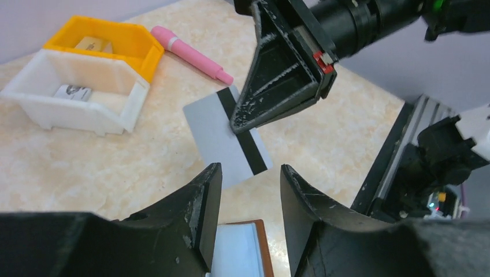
- To reach the white bin at pixel (106, 115), which way would the pale grey VIP card at pixel (238, 151) need to slide across the image, right or left?
- left
- With the pale grey VIP card at pixel (238, 151) as the destination, does the white bin at pixel (106, 115) travel closer to the camera or farther from the camera?
- closer
